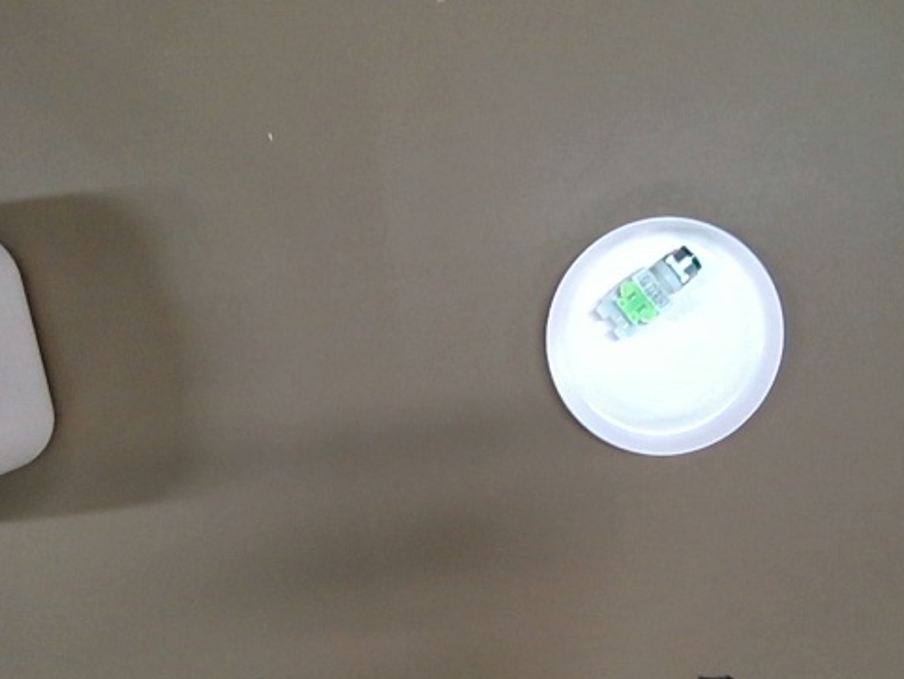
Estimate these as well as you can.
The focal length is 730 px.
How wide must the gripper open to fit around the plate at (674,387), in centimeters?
18.4 cm, roughly.
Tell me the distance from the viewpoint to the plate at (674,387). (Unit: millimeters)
Somewhere near 588 mm.
